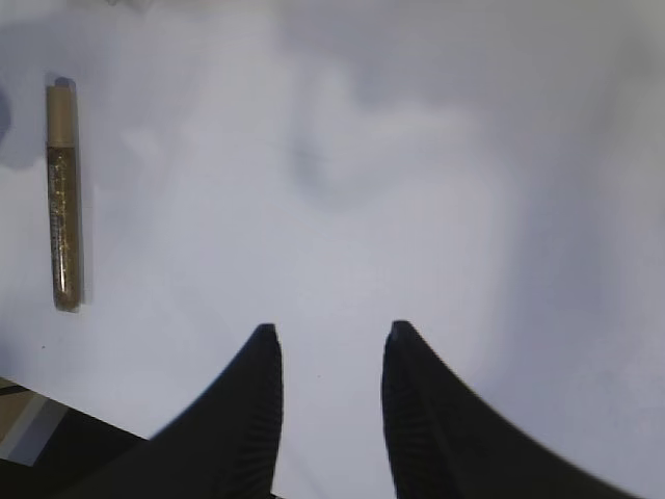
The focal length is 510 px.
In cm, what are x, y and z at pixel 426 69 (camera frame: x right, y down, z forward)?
(4.6, -8.1, 25.7)

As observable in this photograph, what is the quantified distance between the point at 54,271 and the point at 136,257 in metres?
0.05

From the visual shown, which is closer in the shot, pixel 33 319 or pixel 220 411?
pixel 220 411

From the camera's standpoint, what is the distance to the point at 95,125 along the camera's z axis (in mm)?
286

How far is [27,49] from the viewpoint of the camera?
281 millimetres

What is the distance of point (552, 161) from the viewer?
0.853ft

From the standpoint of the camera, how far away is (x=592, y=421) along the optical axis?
0.946 feet

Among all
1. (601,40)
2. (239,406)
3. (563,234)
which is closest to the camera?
(239,406)

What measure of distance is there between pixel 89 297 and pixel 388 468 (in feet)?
0.68

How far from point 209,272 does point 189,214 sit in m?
0.04

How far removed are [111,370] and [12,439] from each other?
0.44 meters

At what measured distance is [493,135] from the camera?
10.26 inches

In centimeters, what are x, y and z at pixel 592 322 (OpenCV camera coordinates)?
(13.8, 5.0, 27.6)

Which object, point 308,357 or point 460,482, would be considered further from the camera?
point 308,357

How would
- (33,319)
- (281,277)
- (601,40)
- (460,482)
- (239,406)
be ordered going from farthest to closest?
(33,319) → (281,277) → (601,40) → (239,406) → (460,482)

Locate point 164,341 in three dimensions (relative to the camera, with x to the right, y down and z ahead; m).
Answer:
(-0.104, 0.068, 0.312)

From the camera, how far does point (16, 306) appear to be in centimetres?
31.9

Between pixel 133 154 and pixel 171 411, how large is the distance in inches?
6.30

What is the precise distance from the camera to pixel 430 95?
0.853 ft

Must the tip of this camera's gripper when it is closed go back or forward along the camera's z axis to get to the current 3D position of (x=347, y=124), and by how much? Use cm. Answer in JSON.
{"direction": "forward", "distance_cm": 14.7}

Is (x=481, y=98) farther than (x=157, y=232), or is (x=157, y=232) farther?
(x=157, y=232)

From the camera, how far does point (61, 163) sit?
0.928 feet

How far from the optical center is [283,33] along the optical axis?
26.2 cm

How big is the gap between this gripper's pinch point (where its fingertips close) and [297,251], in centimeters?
16.9

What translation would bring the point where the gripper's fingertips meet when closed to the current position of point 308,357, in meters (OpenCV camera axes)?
(-0.015, 0.050, 0.181)

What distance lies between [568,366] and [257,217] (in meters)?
0.19

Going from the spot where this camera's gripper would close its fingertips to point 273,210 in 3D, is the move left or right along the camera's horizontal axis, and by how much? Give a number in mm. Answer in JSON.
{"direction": "left", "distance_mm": 33}
